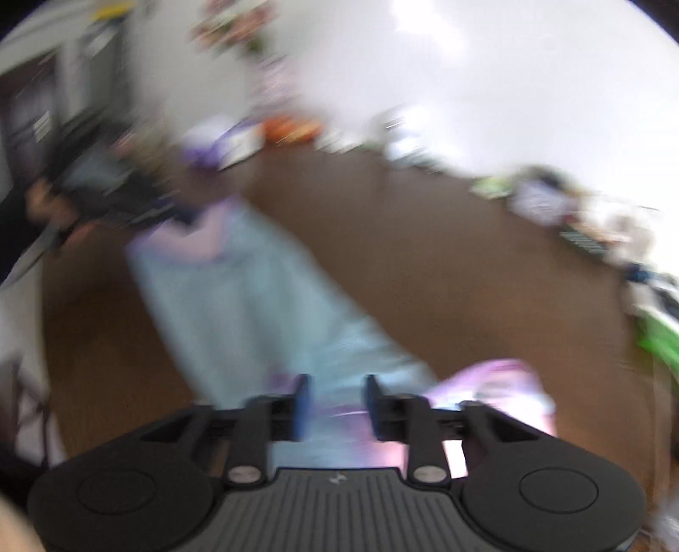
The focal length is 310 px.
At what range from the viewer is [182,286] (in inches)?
12.12

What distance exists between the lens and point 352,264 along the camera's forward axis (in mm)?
347

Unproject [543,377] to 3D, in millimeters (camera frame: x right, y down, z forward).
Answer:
(189, 62, 241)

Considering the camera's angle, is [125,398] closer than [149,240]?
Yes

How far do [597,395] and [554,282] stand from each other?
0.585 ft

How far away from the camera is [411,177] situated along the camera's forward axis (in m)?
0.578

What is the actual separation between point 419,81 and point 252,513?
2.579 ft

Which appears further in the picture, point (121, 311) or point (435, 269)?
point (435, 269)

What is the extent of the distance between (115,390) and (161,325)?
7.9 cm

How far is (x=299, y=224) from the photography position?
41.1cm

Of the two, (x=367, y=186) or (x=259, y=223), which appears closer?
(x=259, y=223)

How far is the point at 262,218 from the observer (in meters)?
0.420

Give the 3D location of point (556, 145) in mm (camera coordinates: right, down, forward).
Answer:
(419, -316, 437)

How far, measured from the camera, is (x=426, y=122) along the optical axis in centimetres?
61.6

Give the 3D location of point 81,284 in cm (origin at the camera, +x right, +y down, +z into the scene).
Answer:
(-32.9, -3.2, 30.9)

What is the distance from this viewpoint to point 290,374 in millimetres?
238

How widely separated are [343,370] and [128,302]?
241mm

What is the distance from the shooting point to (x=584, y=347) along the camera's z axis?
26.8 cm

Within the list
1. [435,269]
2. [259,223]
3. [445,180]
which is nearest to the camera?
[435,269]

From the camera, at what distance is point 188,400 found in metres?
0.215

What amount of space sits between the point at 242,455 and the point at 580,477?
7.4cm

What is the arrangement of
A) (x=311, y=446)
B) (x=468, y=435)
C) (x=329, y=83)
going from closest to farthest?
(x=468, y=435)
(x=311, y=446)
(x=329, y=83)

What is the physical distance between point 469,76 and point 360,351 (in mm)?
620
